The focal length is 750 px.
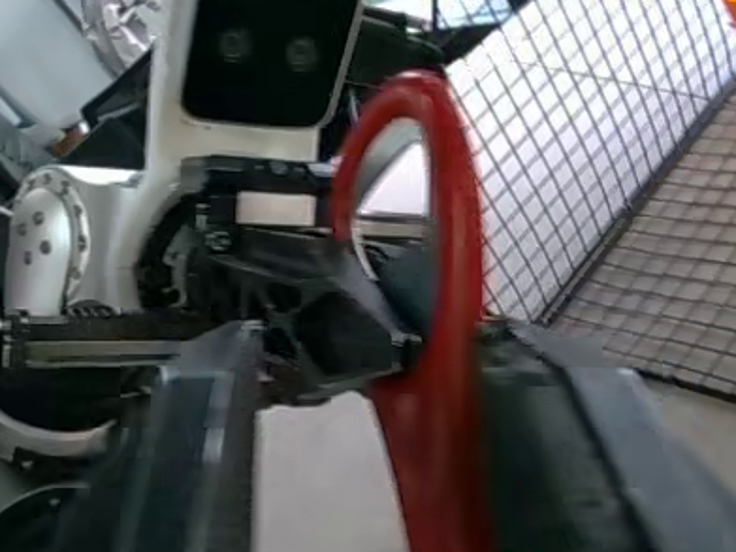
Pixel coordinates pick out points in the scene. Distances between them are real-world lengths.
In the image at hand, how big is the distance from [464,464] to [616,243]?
0.309m

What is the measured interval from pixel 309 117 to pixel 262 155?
1.6cm

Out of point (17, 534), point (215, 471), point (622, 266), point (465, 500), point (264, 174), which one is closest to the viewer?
point (215, 471)

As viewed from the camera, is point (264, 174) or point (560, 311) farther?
point (560, 311)

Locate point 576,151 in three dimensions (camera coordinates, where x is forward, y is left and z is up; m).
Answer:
(0.452, -0.123, 0.073)

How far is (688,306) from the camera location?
0.327 meters

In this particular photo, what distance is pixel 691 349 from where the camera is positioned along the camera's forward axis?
1.019ft

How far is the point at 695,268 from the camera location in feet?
1.114

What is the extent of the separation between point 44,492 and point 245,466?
0.239m

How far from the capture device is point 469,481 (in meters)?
0.087

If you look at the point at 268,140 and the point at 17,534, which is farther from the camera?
the point at 17,534

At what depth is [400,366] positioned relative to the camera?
95 millimetres

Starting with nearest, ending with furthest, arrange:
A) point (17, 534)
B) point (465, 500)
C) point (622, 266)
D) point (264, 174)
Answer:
point (465, 500) → point (264, 174) → point (17, 534) → point (622, 266)

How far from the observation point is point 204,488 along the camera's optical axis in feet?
0.212

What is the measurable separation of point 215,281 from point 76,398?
13.3 cm

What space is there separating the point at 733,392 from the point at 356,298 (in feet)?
0.755

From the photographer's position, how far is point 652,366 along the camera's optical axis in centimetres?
31.4

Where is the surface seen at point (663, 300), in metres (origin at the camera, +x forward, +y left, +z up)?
(0.336, -0.128, -0.011)

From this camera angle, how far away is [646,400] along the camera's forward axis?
0.234ft

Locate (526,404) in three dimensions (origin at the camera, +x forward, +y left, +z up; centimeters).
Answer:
(7.4, -1.5, -1.2)

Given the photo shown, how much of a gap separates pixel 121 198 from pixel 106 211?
0.013 metres

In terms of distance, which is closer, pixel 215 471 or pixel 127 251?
pixel 215 471

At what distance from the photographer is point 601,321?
1.132 feet
